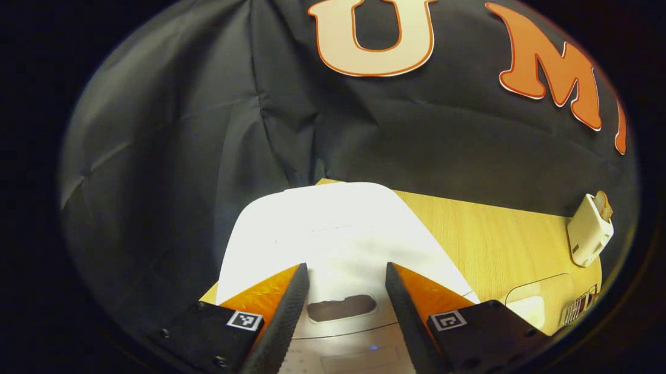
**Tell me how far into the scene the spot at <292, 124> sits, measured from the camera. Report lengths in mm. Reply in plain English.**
The range from the camera to the spot at <292, 124> is 467 millimetres.

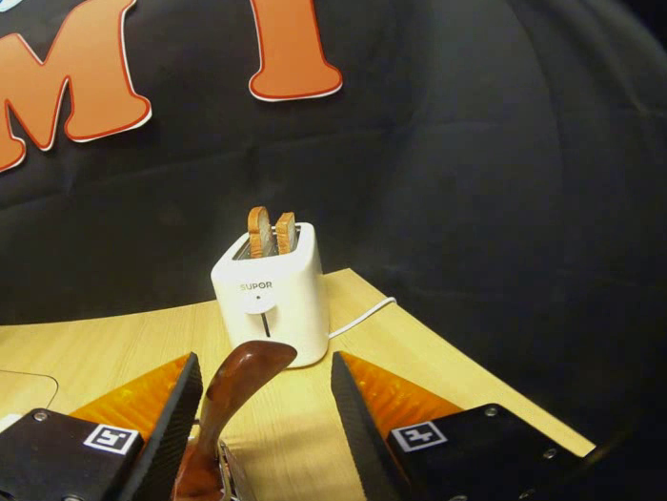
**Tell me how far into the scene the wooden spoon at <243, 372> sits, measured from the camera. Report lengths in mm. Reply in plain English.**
The range from the camera to the wooden spoon at <243, 372> is 111 millimetres.

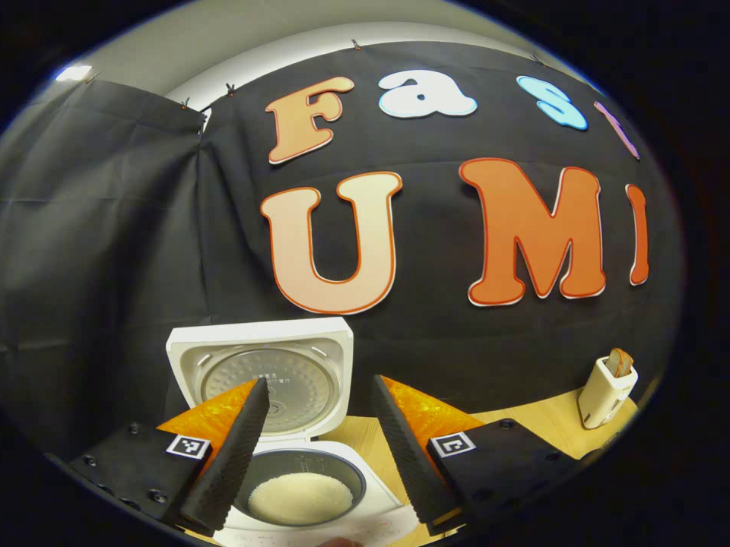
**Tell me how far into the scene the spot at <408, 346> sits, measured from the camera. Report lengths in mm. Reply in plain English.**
The range from the camera to the spot at <408, 346> is 492 millimetres.

